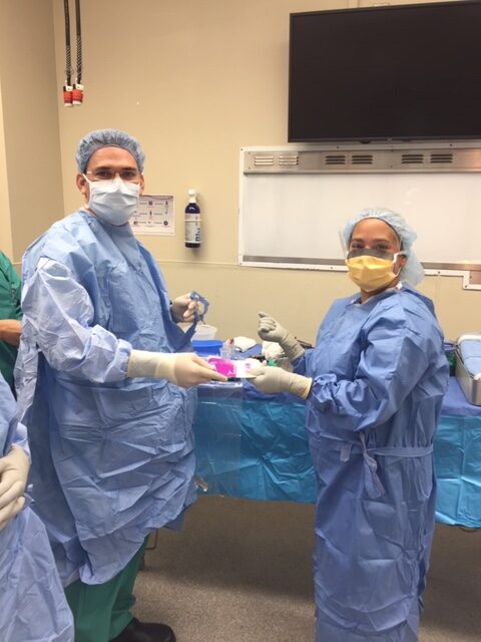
### Let me know the depth of the point at column 413, row 432.
A. 0.9 metres
B. 1.9 metres
C. 4.1 metres
D. 8.9 metres
B.

### If you measured straight from the yellow face mask seen at column 371, row 269 to the latex glove seen at column 172, row 367 with a ruler, what would you get?
A. 1.3 metres
B. 0.7 metres
B.

### From this vantage point, how far off is the blue surgical cap seen at column 402, row 234?
A. 1.4 metres
B. 2.0 metres
B.

